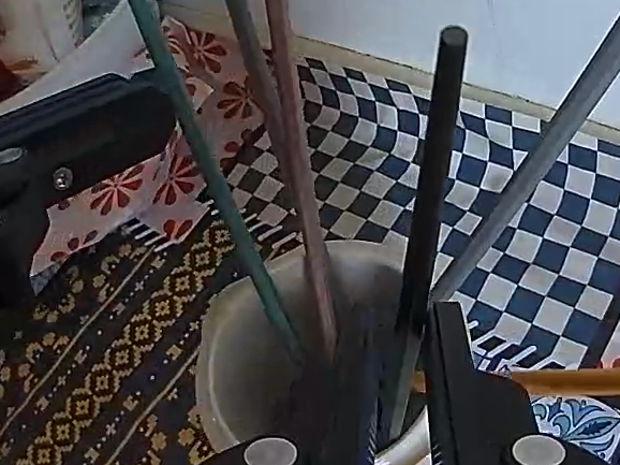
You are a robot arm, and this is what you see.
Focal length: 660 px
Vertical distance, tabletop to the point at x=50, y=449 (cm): 0.0
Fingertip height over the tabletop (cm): 16.0
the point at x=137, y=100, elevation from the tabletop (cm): 18.8
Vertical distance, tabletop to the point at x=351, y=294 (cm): 8.1
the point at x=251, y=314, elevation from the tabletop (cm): 8.5
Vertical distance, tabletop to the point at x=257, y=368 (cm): 7.2
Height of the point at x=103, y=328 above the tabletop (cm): 0.0
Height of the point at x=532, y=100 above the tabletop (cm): 4.4
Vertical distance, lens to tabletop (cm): 28.0
